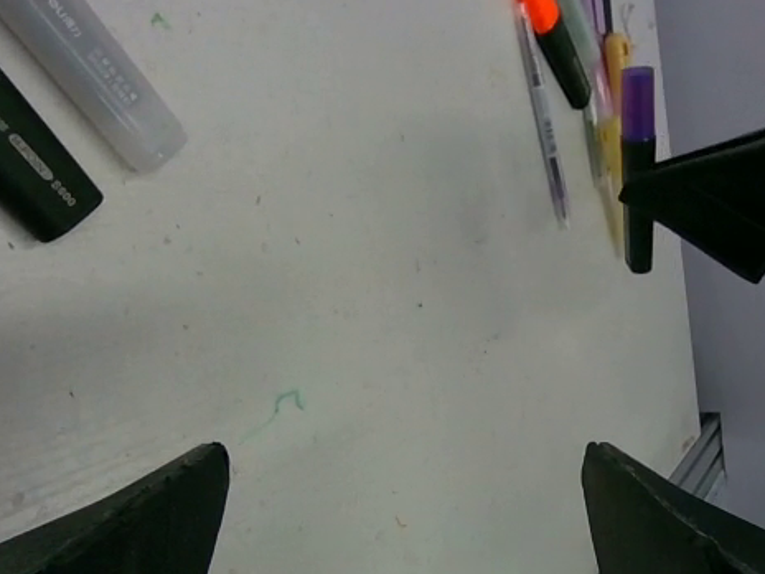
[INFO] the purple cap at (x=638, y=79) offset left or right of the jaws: right 10.0 cm
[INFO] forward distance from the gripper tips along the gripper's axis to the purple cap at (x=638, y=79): 21.4 cm
